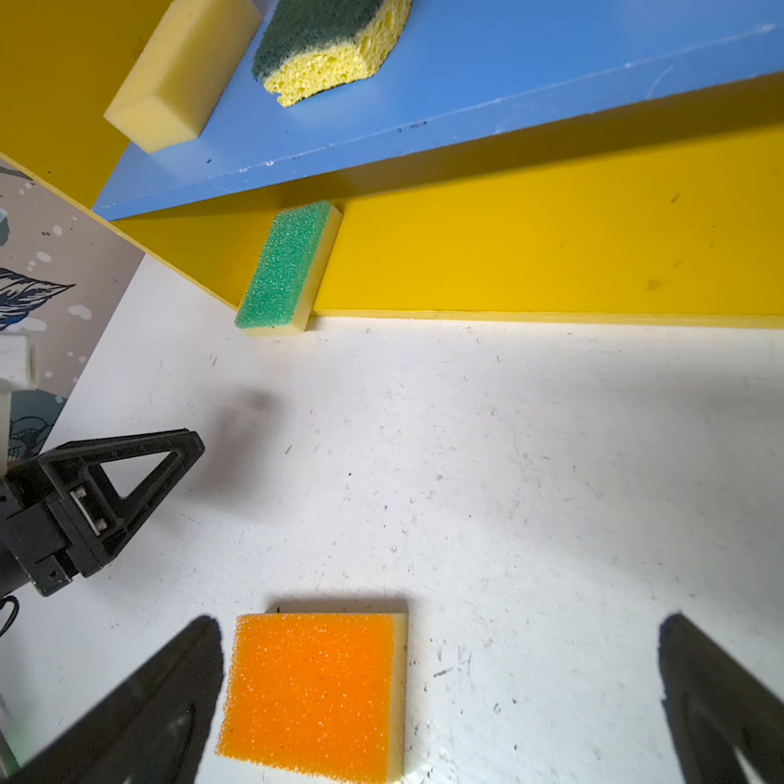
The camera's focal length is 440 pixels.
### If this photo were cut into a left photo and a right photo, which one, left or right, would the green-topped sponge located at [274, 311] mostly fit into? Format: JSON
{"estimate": "left"}

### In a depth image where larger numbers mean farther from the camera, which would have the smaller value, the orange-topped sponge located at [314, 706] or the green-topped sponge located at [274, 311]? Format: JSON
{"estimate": "the orange-topped sponge"}

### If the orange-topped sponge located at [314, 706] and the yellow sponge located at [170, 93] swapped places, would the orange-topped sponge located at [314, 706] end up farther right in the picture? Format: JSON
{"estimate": "no"}

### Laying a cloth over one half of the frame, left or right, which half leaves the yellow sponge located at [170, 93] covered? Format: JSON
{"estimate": "left"}

